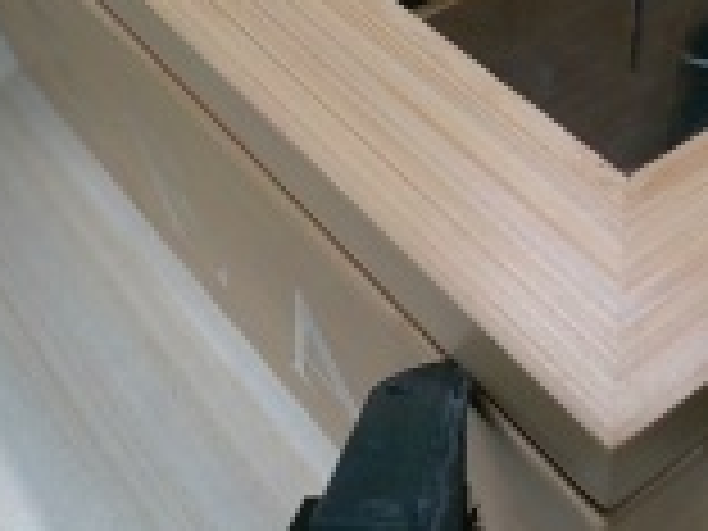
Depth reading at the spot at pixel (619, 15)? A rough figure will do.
172 mm

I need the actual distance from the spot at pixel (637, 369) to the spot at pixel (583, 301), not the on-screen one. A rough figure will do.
8 mm

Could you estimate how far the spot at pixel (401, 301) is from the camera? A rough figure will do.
94 mm

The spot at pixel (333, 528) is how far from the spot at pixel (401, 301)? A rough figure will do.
31 mm

